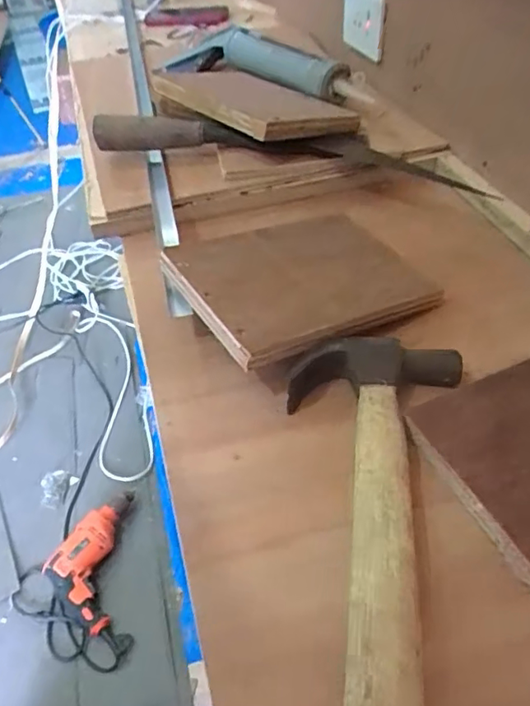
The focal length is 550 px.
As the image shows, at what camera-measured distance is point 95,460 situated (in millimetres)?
1420

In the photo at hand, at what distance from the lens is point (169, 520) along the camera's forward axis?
130.5 centimetres

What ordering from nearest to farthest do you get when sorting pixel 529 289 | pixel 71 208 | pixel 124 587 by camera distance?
pixel 529 289 → pixel 124 587 → pixel 71 208

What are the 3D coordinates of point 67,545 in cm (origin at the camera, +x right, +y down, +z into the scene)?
(-42.2, 41.2, 118.2)

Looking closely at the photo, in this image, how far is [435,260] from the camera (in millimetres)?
553

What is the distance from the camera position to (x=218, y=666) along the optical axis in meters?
0.288

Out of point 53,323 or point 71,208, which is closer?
point 53,323

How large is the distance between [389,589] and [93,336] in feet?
5.311

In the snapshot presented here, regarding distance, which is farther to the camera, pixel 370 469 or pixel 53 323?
pixel 53 323

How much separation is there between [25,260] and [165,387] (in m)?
1.780

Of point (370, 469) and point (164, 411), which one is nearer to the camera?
point (370, 469)

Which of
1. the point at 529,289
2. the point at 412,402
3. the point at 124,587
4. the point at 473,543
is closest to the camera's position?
the point at 473,543

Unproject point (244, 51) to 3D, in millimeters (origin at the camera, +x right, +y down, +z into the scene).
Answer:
(-30, -425, 781)

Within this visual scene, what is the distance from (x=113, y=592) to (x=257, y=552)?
0.972 meters

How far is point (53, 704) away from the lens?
103.1 cm

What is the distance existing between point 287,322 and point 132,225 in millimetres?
261

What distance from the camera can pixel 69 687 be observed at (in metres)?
1.050

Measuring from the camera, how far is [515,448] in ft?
1.154

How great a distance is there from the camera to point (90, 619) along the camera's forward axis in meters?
1.109

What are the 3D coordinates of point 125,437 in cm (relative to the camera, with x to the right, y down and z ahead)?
(-36.8, 22.2, 146.1)

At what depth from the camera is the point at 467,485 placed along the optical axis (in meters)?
0.337

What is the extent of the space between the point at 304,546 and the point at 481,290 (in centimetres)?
29.1

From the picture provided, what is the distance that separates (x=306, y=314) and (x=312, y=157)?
0.261 metres
